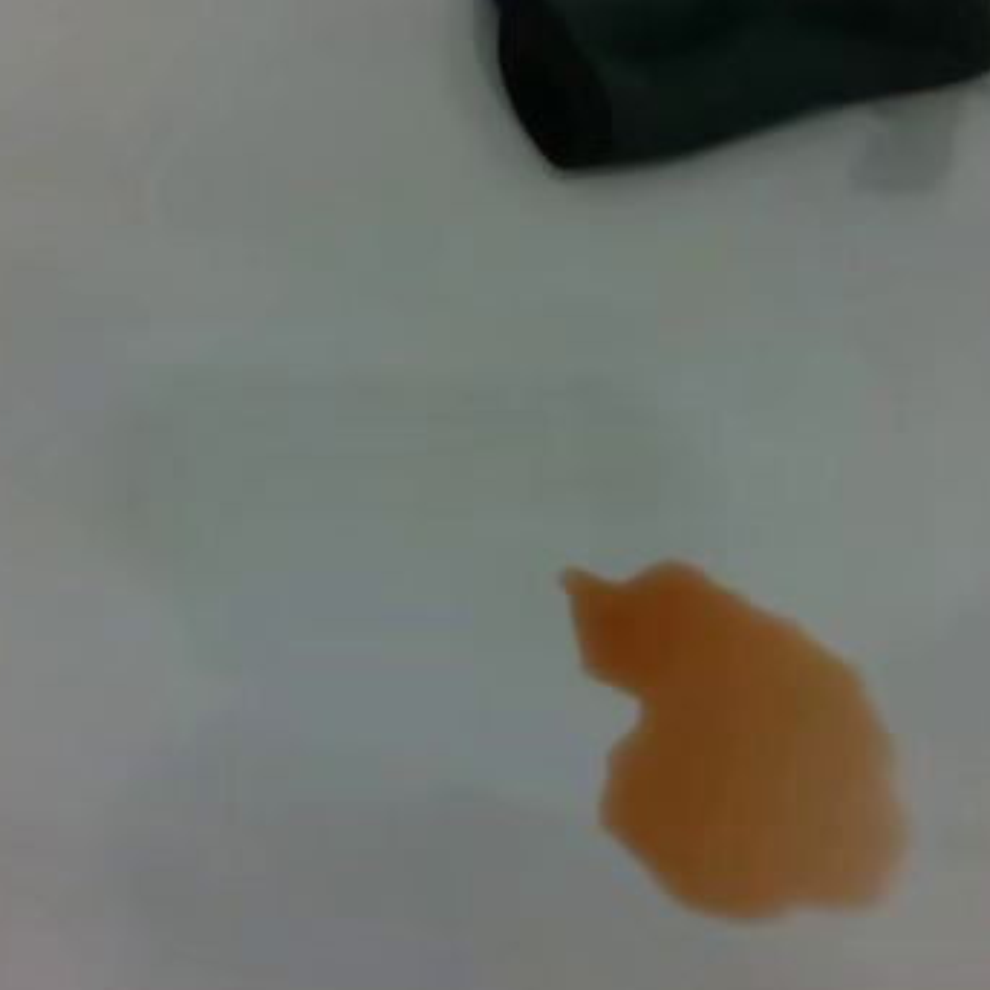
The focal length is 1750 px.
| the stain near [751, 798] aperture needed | 1.7 inches |
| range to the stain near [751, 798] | 10.9 inches |
